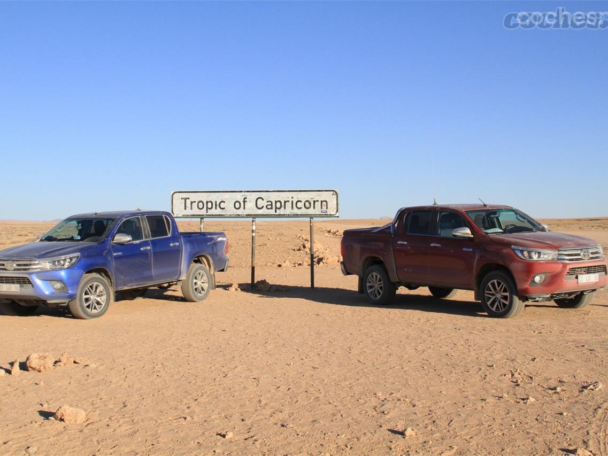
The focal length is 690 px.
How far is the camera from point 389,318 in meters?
11.9

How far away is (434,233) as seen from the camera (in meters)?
12.9

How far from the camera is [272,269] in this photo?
23.4 m

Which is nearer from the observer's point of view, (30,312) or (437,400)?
(437,400)

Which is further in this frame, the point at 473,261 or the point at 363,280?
the point at 363,280

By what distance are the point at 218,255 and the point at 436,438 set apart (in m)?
10.5

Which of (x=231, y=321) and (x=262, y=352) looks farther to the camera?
(x=231, y=321)

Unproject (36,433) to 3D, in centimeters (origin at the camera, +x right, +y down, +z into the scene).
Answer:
(-224, 172, 569)

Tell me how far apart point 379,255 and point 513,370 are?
623cm

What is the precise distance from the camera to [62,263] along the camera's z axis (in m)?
11.8

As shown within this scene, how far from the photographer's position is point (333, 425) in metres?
5.87

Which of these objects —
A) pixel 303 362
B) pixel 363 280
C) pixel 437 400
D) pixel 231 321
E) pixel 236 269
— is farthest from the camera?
pixel 236 269

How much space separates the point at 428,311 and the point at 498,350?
4.00 meters

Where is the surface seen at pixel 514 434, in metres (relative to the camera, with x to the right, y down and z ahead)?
(1.70, 1.67, 5.58)

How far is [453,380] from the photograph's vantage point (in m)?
7.33

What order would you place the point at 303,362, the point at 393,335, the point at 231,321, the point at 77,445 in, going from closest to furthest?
the point at 77,445 < the point at 303,362 < the point at 393,335 < the point at 231,321

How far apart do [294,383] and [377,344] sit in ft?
7.95

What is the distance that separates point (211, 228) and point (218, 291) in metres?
46.1

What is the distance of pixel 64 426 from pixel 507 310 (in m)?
7.74

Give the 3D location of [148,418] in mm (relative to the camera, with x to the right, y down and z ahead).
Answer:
(-1386, 1707, 6108)

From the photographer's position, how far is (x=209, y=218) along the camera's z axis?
1841 centimetres

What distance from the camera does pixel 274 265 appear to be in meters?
24.4

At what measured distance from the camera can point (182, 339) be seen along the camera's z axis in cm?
1002
